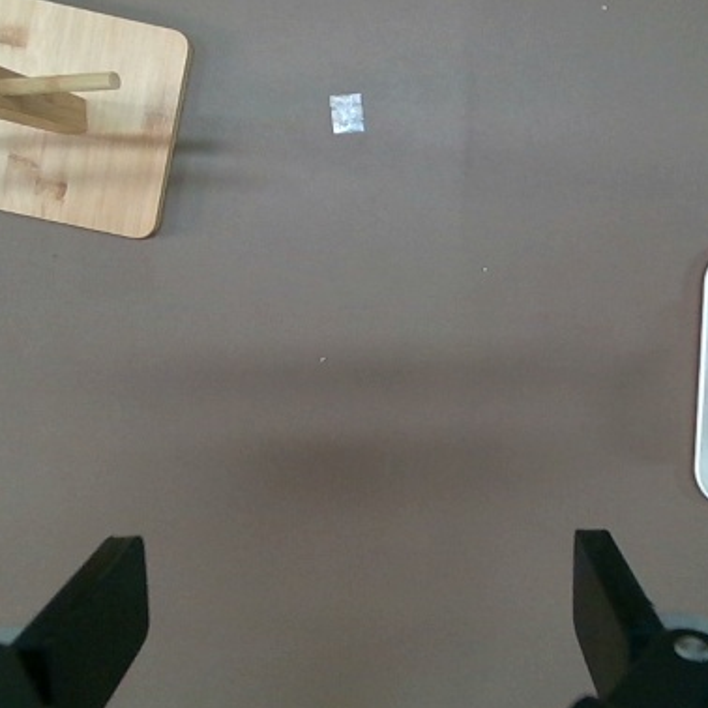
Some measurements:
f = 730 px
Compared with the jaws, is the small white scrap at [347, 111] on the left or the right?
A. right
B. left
B
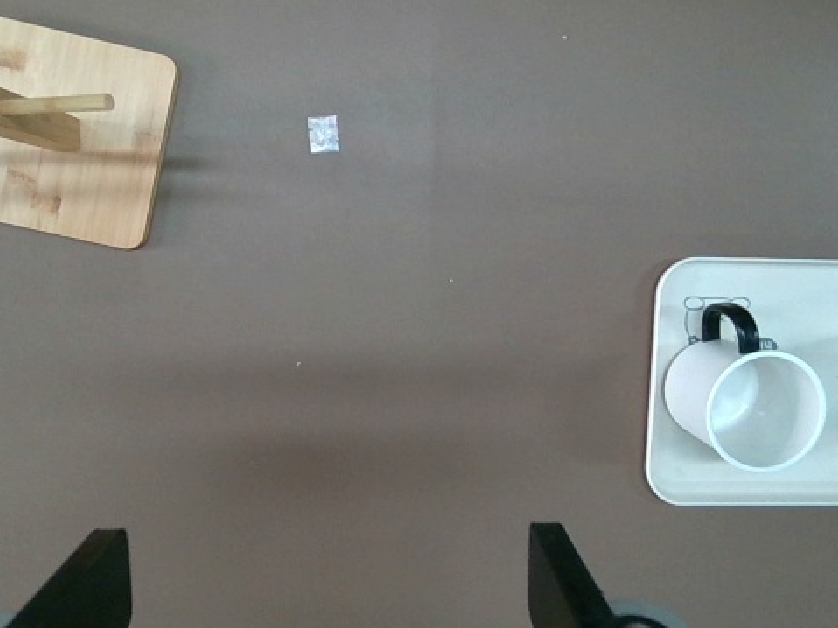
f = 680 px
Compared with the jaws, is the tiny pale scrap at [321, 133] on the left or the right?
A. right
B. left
B
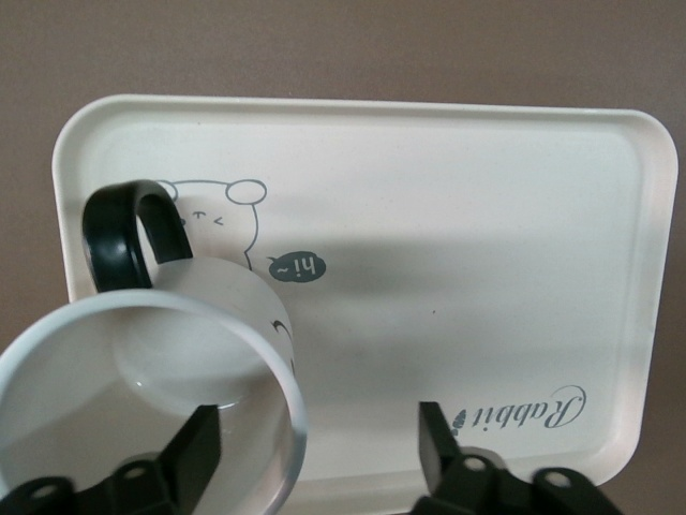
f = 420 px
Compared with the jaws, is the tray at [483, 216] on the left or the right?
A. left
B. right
B
